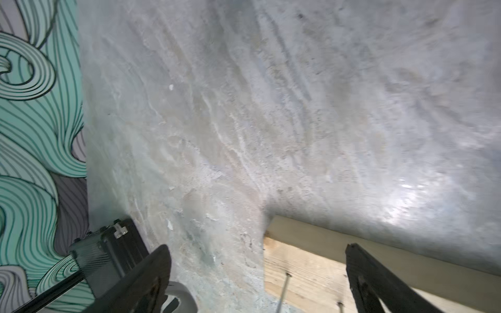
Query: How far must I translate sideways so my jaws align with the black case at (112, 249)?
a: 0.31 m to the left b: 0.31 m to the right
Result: a: 0.31 m to the left
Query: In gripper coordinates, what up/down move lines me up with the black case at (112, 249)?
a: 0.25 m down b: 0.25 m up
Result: a: 0.25 m down
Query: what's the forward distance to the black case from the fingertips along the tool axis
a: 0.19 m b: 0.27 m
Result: a: 0.19 m
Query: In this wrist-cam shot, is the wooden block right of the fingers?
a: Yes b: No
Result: a: Yes
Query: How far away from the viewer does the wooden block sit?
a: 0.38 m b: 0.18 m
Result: b: 0.18 m
